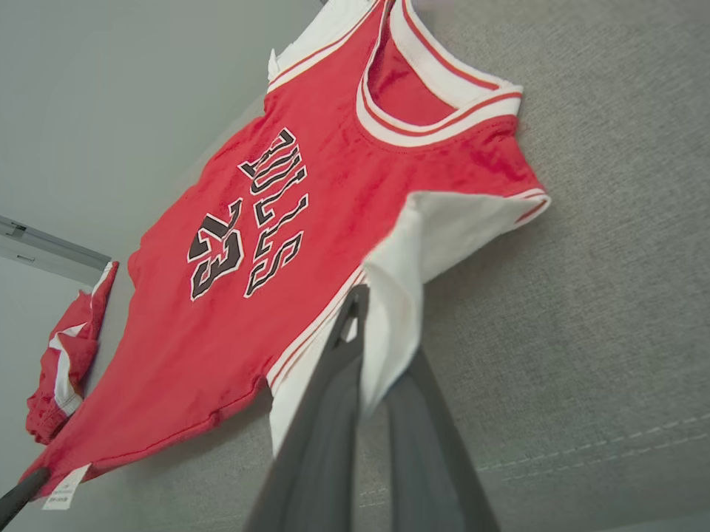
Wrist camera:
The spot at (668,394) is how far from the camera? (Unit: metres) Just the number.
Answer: 0.13
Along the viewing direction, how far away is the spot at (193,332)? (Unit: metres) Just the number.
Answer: 0.31
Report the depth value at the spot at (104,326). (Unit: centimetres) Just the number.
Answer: 50
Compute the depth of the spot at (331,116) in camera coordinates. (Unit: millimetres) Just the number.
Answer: 292
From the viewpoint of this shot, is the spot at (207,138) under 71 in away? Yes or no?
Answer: yes
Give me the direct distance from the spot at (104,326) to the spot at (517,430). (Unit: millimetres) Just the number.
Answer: 543
